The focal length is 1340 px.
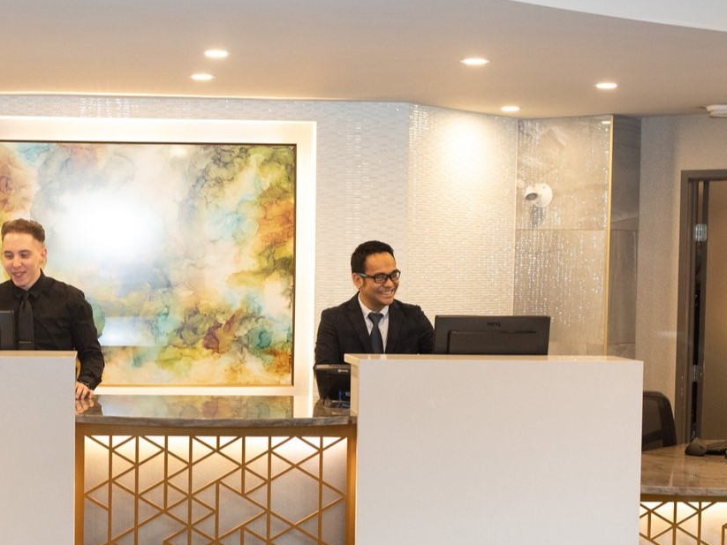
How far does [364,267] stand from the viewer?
5991 millimetres

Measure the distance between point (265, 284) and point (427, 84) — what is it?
1580 millimetres

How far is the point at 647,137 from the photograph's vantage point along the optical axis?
8622mm

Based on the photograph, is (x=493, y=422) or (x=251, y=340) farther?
(x=251, y=340)

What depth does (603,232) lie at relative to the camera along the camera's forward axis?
8.29 metres

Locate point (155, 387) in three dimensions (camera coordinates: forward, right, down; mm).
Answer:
(7691, -1204, 664)

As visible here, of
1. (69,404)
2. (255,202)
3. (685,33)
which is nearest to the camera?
(69,404)

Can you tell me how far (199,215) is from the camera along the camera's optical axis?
7724 mm

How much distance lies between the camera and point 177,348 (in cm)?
773

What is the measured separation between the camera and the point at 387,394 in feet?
15.1

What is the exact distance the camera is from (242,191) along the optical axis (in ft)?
25.4

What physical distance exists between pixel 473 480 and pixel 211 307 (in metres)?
3.36

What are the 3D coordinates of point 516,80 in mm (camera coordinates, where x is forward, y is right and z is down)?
(6865, 753, -954)

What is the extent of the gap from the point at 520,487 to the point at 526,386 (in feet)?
1.14

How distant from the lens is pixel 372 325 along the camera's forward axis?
19.9ft

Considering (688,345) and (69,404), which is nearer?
(69,404)

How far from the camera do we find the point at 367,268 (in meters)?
5.98

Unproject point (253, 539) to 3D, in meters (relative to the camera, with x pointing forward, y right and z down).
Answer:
(4.71, -0.39, 0.94)

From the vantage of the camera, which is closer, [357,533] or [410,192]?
[357,533]

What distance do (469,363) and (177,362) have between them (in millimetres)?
3395

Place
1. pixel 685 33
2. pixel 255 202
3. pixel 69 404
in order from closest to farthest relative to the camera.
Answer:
pixel 69 404, pixel 685 33, pixel 255 202

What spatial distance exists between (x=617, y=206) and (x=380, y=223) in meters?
1.60

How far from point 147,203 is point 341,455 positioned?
3.29 metres
